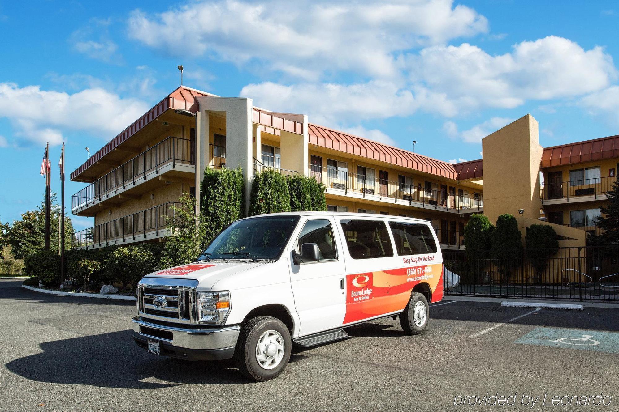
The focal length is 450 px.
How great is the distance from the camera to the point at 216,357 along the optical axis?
5141mm

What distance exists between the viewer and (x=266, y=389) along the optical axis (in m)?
5.20

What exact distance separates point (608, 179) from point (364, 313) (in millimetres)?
30741

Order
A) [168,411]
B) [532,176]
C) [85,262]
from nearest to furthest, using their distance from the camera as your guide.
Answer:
[168,411] → [85,262] → [532,176]

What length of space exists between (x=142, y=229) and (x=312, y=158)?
36.9ft

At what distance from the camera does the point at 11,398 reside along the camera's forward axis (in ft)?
16.7

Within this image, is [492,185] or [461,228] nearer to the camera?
[492,185]

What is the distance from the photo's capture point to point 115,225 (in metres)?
28.2

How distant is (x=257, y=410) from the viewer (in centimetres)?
455

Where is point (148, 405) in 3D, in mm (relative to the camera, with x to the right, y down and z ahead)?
(-1729, 2140, 4777)

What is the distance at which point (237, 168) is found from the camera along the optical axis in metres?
19.1

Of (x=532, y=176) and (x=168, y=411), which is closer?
(x=168, y=411)

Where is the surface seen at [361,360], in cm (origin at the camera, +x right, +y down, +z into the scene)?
(77, 228, 657)

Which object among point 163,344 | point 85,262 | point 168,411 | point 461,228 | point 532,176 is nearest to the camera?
point 168,411

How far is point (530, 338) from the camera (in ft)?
26.5

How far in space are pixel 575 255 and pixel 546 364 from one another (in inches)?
860

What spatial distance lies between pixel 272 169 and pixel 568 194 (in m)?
23.1

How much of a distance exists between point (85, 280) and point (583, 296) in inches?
853

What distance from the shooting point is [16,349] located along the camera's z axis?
778cm

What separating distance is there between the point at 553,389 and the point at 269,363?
3.35 m

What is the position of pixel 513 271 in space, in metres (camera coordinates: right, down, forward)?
(9.47, 3.06, 20.62)

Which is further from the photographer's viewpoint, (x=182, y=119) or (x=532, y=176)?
(x=532, y=176)

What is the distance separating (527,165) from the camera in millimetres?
28812
